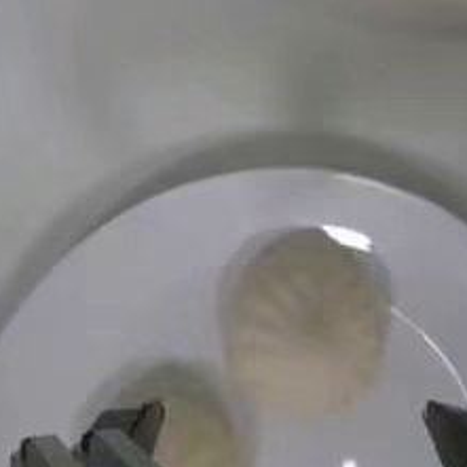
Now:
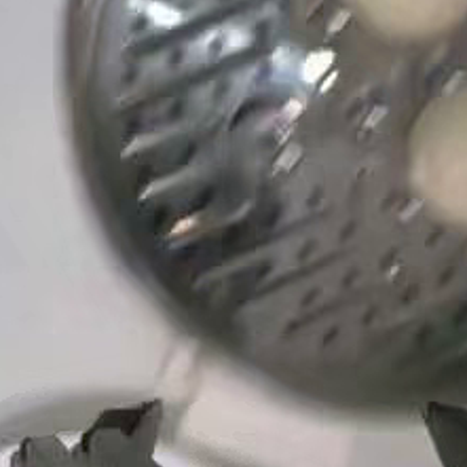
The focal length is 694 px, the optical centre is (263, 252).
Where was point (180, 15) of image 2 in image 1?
out of view
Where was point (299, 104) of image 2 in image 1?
out of view
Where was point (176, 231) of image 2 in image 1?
out of view
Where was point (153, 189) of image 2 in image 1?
out of view
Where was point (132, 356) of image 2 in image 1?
[266, 86]
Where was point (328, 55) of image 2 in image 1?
out of view
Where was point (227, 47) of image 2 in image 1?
out of view
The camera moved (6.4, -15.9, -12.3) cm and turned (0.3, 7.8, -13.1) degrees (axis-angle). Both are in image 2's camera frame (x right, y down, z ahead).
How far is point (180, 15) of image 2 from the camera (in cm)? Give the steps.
In image 1: out of view, so can't triangulate
Depth ≈ 34.4 cm
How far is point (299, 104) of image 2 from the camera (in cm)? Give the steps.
In image 1: out of view, so can't triangulate
Depth ≈ 35.7 cm
